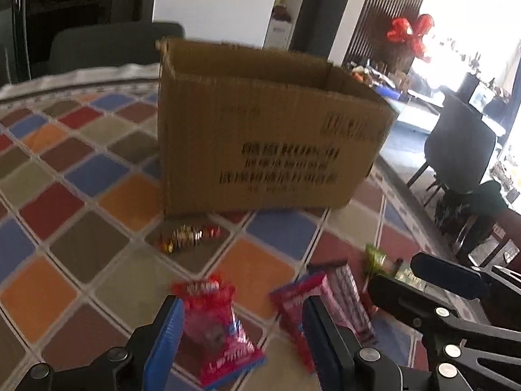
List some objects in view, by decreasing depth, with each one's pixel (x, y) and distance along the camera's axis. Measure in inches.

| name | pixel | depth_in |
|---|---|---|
| red bow | [402, 31] | 67.9 |
| gray chair | [459, 148] | 38.7 |
| gray chair | [118, 44] | 21.0 |
| pink snack package | [289, 300] | 9.4 |
| cardboard box | [240, 127] | 8.4 |
| pink snack package | [211, 321] | 7.5 |

